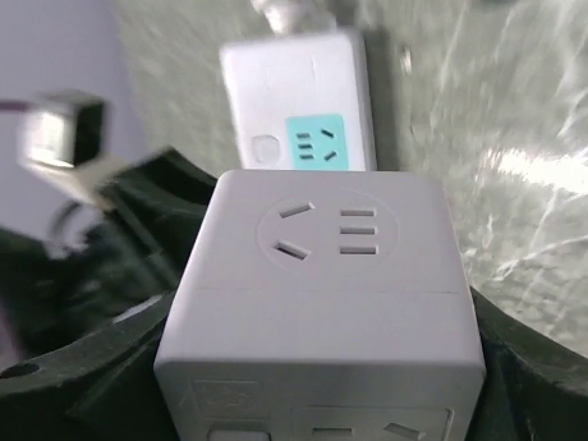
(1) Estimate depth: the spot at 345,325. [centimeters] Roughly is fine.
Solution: About 9 centimeters
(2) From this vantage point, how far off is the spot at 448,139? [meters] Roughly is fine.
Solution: About 0.26 meters
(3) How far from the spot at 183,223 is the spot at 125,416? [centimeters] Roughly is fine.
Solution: About 24 centimeters
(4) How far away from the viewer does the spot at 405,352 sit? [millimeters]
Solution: About 85 millimeters
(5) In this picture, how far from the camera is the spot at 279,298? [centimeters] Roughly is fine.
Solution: About 10 centimeters
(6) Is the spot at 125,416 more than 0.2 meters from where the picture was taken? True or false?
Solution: False
